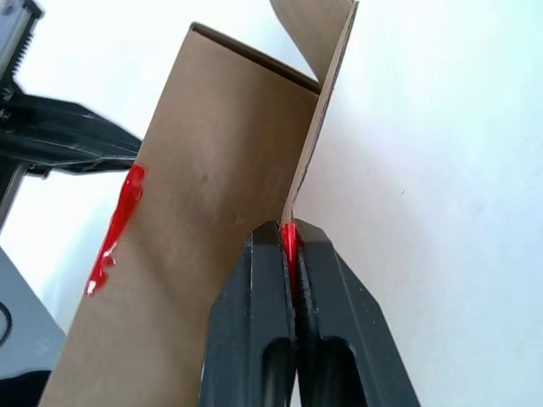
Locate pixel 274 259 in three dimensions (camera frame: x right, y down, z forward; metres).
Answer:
(0.002, 0.012, 0.070)

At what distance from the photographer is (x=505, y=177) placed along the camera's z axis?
0.479ft

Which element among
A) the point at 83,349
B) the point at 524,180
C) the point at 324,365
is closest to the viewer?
the point at 324,365

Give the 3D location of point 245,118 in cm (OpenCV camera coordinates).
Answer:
(-0.8, -3.2, 12.6)

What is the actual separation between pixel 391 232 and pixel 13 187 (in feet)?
0.60

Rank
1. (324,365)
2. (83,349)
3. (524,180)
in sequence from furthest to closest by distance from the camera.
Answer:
1. (524,180)
2. (83,349)
3. (324,365)

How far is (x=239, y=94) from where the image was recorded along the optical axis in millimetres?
127

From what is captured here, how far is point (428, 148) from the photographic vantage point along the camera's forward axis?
16.6 centimetres

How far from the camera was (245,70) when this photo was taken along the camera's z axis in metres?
0.13

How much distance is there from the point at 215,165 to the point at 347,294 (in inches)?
2.91

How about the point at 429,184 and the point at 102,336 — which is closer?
the point at 102,336

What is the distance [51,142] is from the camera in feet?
0.45

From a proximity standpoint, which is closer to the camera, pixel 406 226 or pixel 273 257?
pixel 273 257

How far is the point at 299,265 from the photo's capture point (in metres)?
0.07

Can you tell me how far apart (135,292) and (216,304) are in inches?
2.35

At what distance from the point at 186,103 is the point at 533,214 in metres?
0.15

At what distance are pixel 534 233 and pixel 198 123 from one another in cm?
14.3

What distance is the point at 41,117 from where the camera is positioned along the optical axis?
0.14m

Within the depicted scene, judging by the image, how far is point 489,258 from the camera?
143 mm

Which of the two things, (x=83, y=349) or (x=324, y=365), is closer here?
(x=324, y=365)

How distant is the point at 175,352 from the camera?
110 mm

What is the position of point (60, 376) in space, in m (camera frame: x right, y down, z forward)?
(-0.067, 0.057, 0.108)

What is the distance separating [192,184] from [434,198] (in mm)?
114
